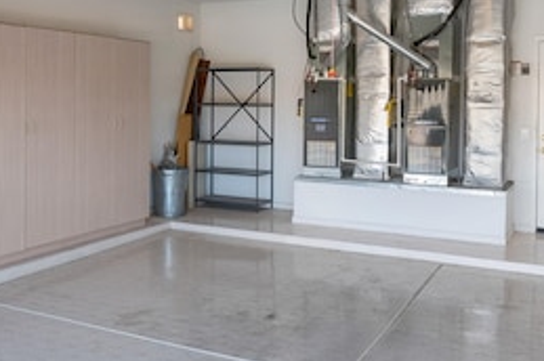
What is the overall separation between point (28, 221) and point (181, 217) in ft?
7.03

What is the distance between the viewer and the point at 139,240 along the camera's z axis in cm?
608

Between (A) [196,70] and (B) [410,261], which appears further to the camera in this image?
(A) [196,70]

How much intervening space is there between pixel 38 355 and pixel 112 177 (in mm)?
2550

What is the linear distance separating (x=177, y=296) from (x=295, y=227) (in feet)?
7.31

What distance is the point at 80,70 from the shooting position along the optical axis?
5269mm

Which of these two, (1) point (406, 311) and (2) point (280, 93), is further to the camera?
(2) point (280, 93)

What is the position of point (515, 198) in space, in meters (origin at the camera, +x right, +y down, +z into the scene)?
(2.42, 0.14, 6.51)

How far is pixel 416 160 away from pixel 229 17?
290cm

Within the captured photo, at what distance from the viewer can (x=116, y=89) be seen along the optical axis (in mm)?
5702

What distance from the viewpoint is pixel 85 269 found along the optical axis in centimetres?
510

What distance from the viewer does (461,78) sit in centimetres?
607

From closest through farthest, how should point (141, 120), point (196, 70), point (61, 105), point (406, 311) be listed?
point (406, 311)
point (61, 105)
point (141, 120)
point (196, 70)

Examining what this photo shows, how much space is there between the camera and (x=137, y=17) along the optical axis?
645 cm

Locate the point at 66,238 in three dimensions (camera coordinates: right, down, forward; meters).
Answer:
(-1.82, 0.49, 5.36)

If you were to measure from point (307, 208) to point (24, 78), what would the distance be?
3.23m

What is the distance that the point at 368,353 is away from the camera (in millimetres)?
3651

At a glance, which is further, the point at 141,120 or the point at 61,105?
the point at 141,120

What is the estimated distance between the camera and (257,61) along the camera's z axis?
24.2ft

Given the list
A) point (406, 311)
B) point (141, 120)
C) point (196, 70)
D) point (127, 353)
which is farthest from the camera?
point (196, 70)

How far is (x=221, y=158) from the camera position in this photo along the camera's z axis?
768 centimetres

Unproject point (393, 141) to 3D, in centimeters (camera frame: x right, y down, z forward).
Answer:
(122, -43, 646)

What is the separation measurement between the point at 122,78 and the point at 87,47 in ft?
1.82
